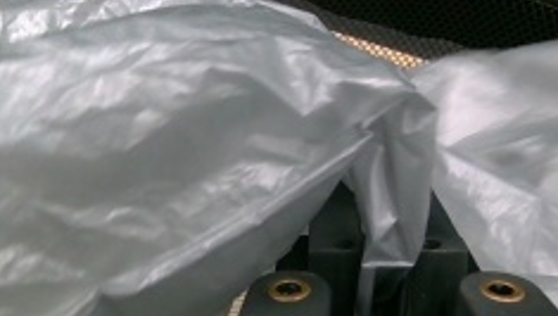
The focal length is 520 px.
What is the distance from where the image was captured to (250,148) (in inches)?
3.74

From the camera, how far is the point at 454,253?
7.7 centimetres

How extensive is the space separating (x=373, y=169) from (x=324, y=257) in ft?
0.062

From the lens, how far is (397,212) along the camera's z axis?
3.30 inches

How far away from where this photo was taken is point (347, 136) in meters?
0.092

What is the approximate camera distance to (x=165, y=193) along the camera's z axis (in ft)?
0.314

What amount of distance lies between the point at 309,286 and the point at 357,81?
39 millimetres

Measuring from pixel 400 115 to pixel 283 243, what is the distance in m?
0.031

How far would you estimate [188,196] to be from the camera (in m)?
0.095

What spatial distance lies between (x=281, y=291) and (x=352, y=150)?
2.9 cm

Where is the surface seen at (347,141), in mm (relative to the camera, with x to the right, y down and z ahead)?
(13, -3, 92)

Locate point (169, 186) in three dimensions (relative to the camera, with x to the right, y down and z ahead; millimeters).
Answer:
(-20, 5, 96)

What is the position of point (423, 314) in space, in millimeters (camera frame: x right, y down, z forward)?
(23, 25, 78)

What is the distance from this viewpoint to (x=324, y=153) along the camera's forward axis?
9.3 centimetres

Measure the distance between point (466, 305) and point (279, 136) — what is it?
1.73 inches

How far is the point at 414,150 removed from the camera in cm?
8.8

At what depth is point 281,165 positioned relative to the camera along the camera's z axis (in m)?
0.094
